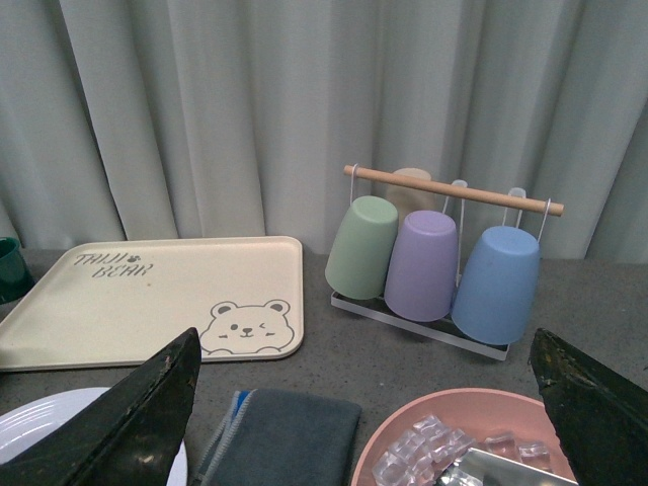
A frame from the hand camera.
the camera and point x=252, y=466 more than 700mm apart? Reply YES or NO.
=> NO
Need depth of point x=165, y=434 from the camera.
=> The camera is 81mm from point x=165, y=434.
Would you say point x=584, y=342 or point x=148, y=289 is farther from the camera?
=> point x=148, y=289
Is it more than 1000mm from the camera to point x=225, y=195? Reply YES or NO.
=> NO
